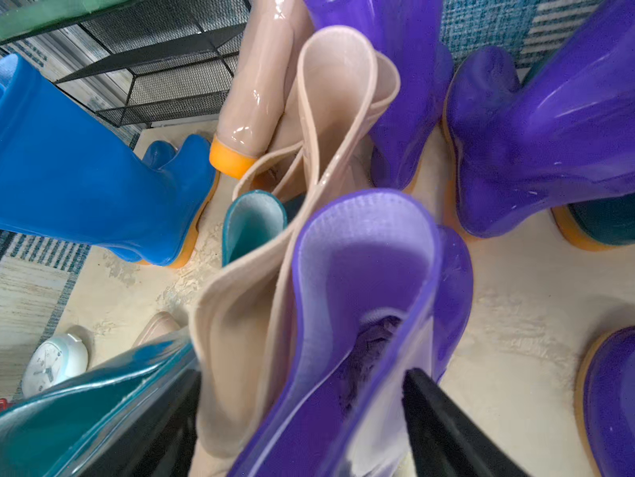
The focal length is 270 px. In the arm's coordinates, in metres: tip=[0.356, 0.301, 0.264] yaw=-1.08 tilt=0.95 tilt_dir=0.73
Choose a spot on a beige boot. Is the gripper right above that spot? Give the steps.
Beige boot: at (349, 82)
Going straight down, the gripper lands at: (374, 380)
Offset right in the picture ≈ 0.026 m (measured parallel to the ground, though from here the point appears left of the landing spot)
Offset up in the picture ≈ 0.128 m
Picture right, in the arm's axes = (cos(yaw), sin(yaw)) = (cos(-1.08), sin(-1.08)) = (0.471, -0.882)
Picture up, in the arm's axes = (-sin(yaw), cos(yaw)) = (0.882, 0.471)
Move = offset right · picture right + offset up · picture up = 0.026 · (0.471, -0.882) + 0.128 · (0.882, 0.471) = (0.125, 0.037) m
Goal = tip + move = (0.356, 0.301) + (0.125, 0.037) = (0.481, 0.338) m
Distance to move = √(0.125² + 0.037²) = 0.130 m
Lined up (within 0.02 m)? 0.130 ≥ 0.02, so no
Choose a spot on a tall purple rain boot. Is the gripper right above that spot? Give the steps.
Tall purple rain boot: at (584, 136)
Going straight down, the gripper lands at: (374, 380)
Offset right in the picture ≈ 0.162 m
Offset up in the picture ≈ 0.133 m
Picture right, in the arm's axes = (cos(yaw), sin(yaw)) = (cos(-1.08), sin(-1.08)) = (0.471, -0.882)
Picture up, in the arm's axes = (-sin(yaw), cos(yaw)) = (0.882, 0.471)
Move = offset right · picture right + offset up · picture up = 0.162 · (0.471, -0.882) + 0.133 · (0.882, 0.471) = (0.194, -0.080) m
Goal = tip + move = (0.356, 0.301) + (0.194, -0.080) = (0.550, 0.221) m
Distance to move = √(0.194² + (-0.080)²) = 0.210 m
Lined up (within 0.02 m)? 0.210 ≥ 0.02, so no
